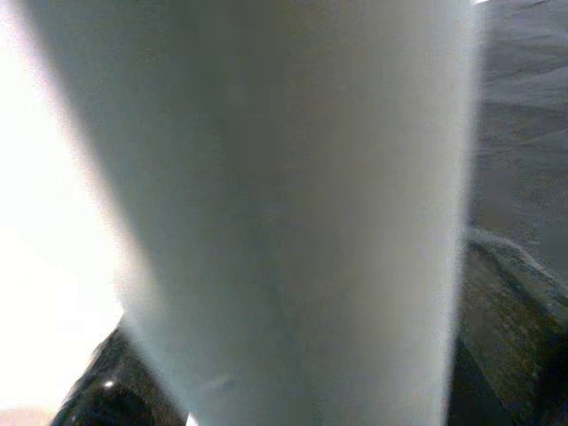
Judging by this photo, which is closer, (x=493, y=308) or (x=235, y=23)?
(x=235, y=23)

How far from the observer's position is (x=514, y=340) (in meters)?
0.066

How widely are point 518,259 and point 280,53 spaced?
6.6cm

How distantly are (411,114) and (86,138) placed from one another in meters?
0.061

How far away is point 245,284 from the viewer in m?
0.050

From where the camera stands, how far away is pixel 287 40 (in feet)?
0.146

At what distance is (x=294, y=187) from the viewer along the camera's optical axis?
5.2cm

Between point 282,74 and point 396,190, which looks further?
point 396,190

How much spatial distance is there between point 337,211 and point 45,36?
64 millimetres

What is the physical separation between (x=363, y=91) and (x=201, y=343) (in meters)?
0.044

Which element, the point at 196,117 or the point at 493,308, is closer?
the point at 196,117

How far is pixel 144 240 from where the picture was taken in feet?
0.311

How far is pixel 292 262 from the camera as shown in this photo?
0.171 ft

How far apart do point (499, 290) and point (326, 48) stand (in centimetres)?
5.0

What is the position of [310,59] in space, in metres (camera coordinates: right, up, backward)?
(0.003, 0.019, -0.045)

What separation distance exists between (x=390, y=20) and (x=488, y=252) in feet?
0.138

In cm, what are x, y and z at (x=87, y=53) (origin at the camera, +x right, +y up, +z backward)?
(-3.1, 2.4, -5.6)

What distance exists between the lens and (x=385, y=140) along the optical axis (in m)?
0.055

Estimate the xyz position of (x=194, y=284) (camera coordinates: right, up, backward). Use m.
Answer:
(-0.013, -0.011, -0.051)

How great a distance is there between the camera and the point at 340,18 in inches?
1.86

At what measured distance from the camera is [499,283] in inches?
2.38
